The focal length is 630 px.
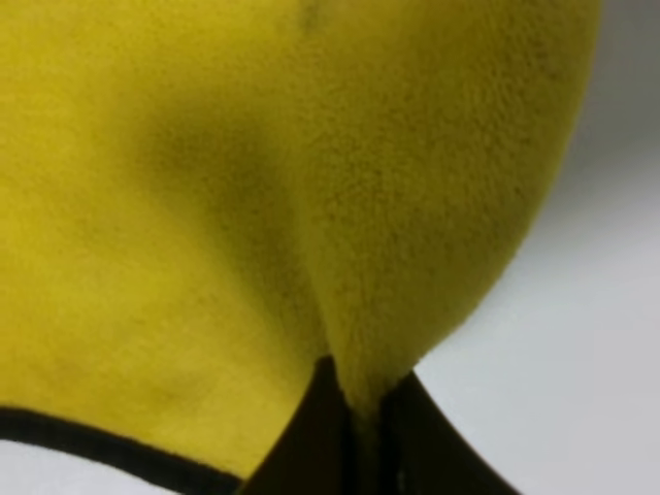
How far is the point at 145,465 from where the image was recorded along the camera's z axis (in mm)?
183

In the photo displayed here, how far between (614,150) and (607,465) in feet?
0.31

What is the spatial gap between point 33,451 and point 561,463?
16.3 centimetres

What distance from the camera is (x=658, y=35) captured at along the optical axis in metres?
0.15

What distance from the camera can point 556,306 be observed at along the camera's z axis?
17.8 centimetres

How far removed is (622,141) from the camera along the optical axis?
0.16 metres

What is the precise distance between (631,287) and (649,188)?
28 millimetres

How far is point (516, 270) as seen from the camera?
17.6 cm

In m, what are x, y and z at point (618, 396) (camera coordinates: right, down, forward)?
(0.084, 0.044, 0.183)

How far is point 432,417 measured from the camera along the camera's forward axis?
0.284 ft

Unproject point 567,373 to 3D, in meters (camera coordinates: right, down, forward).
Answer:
(0.069, 0.038, 0.183)

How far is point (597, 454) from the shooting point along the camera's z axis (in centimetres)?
18.8

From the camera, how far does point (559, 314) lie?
0.18m

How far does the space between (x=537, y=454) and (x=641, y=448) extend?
0.099ft

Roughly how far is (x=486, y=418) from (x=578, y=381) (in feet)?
0.09

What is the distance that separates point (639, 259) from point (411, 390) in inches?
4.22

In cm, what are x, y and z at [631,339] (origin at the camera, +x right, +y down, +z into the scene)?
(8.5, 2.7, 17.9)

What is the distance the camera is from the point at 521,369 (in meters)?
0.18
